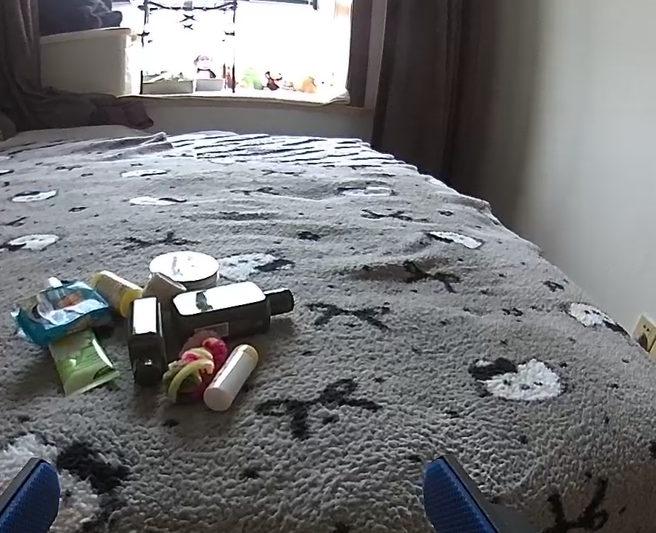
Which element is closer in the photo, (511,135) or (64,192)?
(64,192)

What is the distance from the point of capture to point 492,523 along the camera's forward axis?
80mm

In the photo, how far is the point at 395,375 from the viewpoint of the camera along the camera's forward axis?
356mm

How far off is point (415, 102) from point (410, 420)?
5.602 ft

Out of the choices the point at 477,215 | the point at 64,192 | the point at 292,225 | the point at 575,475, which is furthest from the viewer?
the point at 477,215

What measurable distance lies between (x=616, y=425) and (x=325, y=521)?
0.279 m

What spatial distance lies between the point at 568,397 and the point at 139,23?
7.081ft

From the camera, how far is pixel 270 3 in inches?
89.49

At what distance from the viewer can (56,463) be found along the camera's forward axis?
0.717 ft

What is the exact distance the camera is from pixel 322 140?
4.854 feet

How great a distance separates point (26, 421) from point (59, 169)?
840mm

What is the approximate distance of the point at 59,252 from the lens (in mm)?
499

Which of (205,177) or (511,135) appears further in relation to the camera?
(511,135)

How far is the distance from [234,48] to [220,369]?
205.4cm

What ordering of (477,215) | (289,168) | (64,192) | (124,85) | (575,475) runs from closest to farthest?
(575,475) → (64,192) → (477,215) → (289,168) → (124,85)

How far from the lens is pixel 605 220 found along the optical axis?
1274mm

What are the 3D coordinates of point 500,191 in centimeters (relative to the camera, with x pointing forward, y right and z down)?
(179.9, 73.2, -32.9)

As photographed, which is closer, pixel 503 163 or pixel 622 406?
pixel 622 406

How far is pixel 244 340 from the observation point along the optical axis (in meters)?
0.372

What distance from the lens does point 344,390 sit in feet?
1.071

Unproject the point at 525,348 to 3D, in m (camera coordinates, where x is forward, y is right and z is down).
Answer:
(0.419, 0.201, 0.073)

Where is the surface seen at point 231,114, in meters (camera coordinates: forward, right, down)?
(1.794, -0.377, -0.644)

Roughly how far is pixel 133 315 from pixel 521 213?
166.5 centimetres
